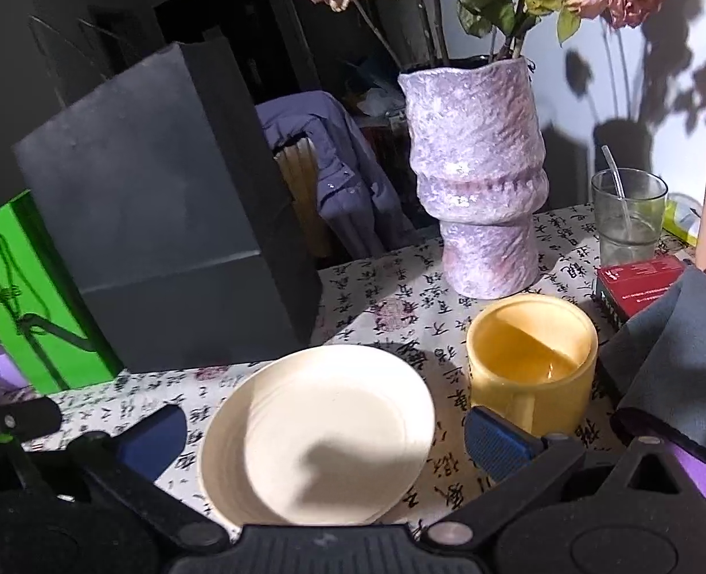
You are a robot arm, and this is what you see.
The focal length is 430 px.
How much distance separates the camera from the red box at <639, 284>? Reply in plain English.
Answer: From where the picture was taken, the red box at <639, 284> is about 357 millimeters away.
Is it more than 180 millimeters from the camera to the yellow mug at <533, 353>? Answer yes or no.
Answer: Yes
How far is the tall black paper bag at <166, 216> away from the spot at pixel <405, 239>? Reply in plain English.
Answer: The spot at pixel <405, 239> lies at a distance from the tall black paper bag at <166, 216> of about 902 millimeters.
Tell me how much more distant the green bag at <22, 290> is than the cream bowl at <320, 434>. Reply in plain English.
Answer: Subtracting the depth of the cream bowl at <320, 434> from that of the green bag at <22, 290> gives 72 millimeters.
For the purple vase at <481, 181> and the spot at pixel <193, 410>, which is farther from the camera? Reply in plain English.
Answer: From the camera's viewpoint, the farther of the purple vase at <481, 181> and the spot at pixel <193, 410> is the spot at pixel <193, 410>.
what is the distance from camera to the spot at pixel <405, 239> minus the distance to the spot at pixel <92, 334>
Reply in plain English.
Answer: Subtracting the depth of the spot at pixel <92, 334> from that of the spot at pixel <405, 239> gives 725 millimeters.
